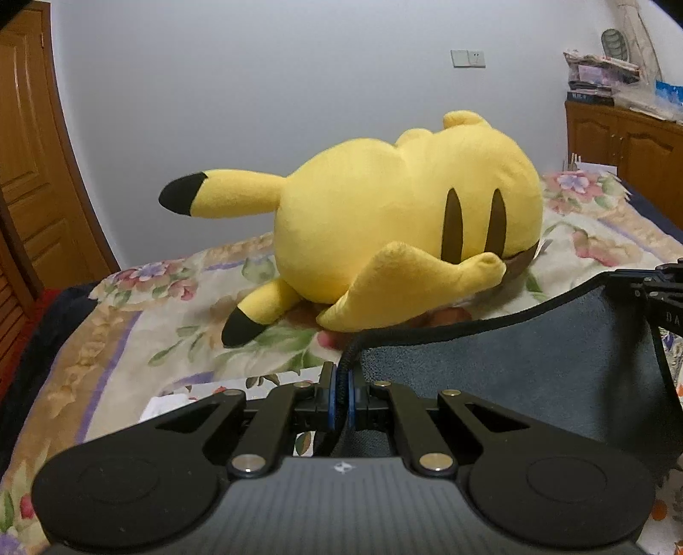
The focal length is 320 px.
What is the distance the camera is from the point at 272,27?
96.5 cm

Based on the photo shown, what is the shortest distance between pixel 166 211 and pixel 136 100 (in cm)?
60.8

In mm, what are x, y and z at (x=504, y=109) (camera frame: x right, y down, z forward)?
(782, -916, 1217)

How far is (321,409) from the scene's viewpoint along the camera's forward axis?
97mm

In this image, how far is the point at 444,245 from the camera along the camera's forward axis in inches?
14.82

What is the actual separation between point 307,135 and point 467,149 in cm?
109.0

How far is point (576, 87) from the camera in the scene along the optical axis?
104.5cm

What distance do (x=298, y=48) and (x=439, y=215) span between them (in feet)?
3.965

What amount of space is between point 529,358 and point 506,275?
21.2 cm

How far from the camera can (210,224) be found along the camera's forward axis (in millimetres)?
1434

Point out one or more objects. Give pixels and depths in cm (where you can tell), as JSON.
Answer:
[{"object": "flowery blanket", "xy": [127, 337], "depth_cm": 45.9}, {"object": "wooden door", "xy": [30, 149]}, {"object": "wooden cabinet", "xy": [618, 136]}, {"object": "white wall switch", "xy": [474, 58], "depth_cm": 107.9}, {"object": "big yellow plush toy", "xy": [406, 213], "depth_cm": 35.3}, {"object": "gray towel", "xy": [512, 366], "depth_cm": 19.0}]

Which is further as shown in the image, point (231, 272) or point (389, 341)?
point (231, 272)

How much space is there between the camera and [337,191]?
0.348 m

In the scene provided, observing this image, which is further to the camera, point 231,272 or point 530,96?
point 530,96

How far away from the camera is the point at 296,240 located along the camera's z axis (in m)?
0.362

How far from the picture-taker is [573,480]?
0.043 metres

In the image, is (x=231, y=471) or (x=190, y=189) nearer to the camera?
(x=231, y=471)

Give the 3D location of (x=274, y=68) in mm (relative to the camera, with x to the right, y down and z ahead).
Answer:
(-300, -971, 1077)
